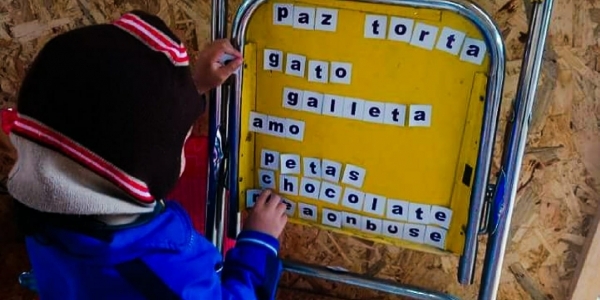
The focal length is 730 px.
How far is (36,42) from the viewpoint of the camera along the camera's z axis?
1.58 m

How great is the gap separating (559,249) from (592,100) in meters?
0.35

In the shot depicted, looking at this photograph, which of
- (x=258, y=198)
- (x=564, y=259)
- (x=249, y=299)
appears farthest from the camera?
(x=564, y=259)

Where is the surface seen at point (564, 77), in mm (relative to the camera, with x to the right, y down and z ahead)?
(483, -132, 1327)

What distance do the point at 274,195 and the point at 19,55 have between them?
28.6 inches

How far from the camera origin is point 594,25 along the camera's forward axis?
127cm

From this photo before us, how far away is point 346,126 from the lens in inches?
46.8

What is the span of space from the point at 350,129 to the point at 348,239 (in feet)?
1.71

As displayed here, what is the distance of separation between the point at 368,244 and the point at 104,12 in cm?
76

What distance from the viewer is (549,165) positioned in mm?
1433

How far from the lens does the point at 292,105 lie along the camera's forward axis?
3.95 ft

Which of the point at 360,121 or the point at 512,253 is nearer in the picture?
the point at 360,121

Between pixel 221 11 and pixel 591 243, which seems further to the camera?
pixel 591 243

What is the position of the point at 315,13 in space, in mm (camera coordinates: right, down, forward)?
(24, -211, 1121)

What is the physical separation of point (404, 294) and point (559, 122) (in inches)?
17.3

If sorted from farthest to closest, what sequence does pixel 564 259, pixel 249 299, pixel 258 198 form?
pixel 564 259, pixel 258 198, pixel 249 299

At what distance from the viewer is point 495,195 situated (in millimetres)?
1168

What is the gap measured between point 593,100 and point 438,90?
0.39 m

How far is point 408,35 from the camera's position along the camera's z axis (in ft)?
3.57

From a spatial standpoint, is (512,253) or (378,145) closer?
(378,145)

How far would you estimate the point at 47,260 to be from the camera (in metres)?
0.98

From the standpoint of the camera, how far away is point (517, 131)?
3.68ft

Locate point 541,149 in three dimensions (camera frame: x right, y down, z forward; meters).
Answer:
(0.47, 0.00, 1.42)
